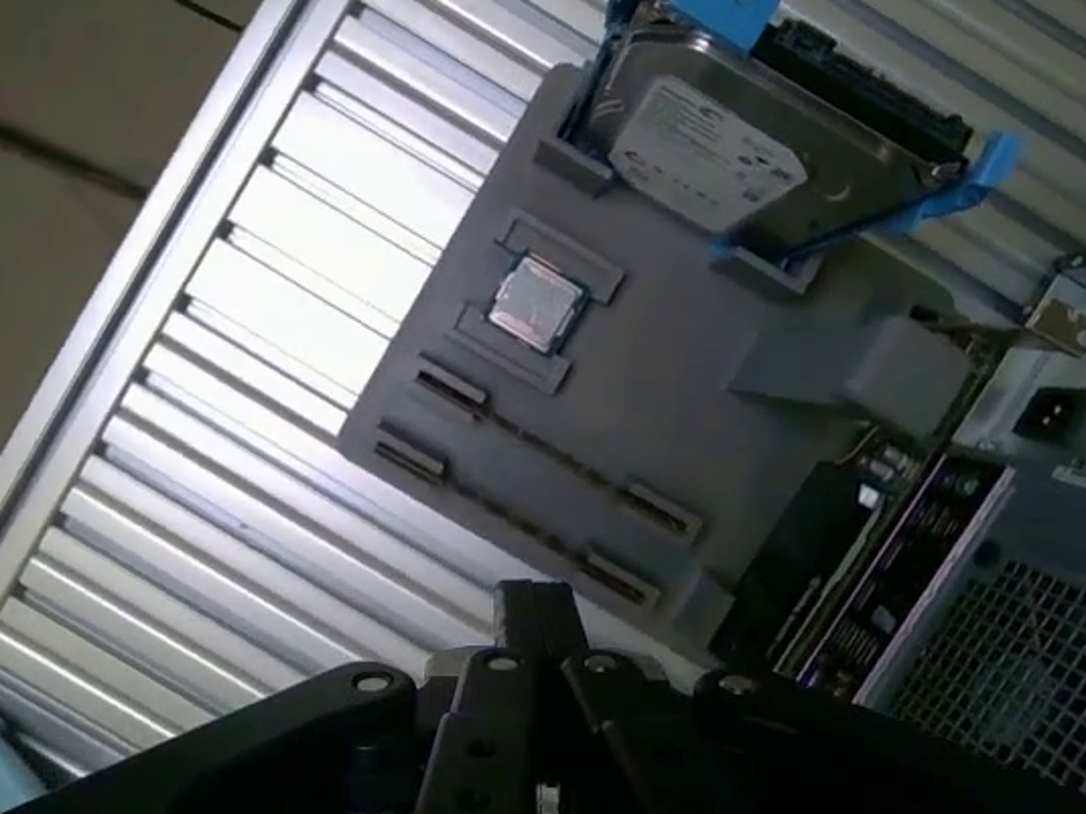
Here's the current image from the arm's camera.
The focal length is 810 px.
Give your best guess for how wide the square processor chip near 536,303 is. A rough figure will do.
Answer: 0.03 meters
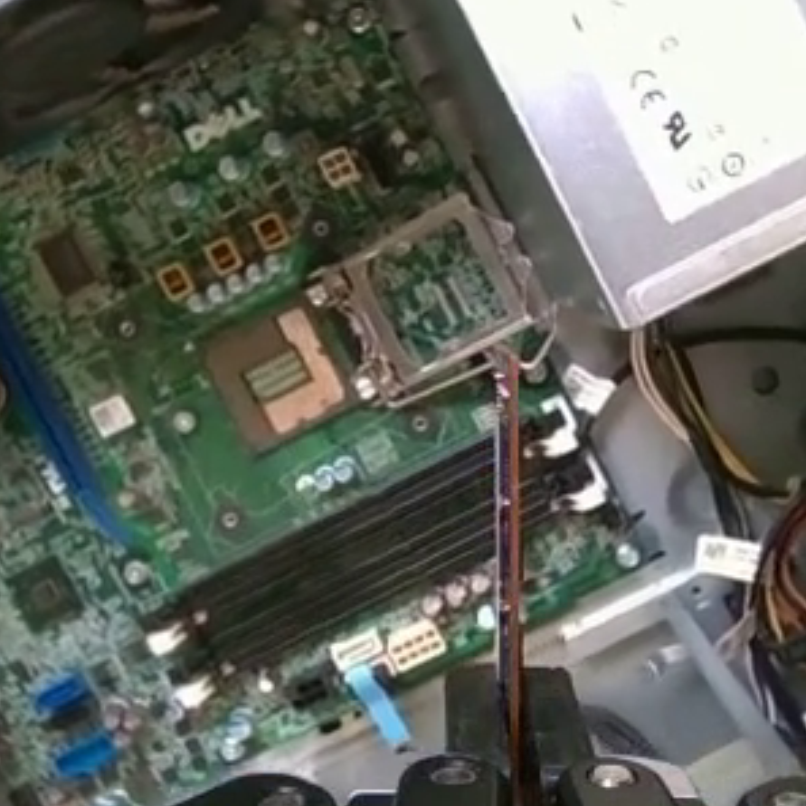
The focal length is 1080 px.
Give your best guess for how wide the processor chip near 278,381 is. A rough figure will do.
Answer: 0.04 meters
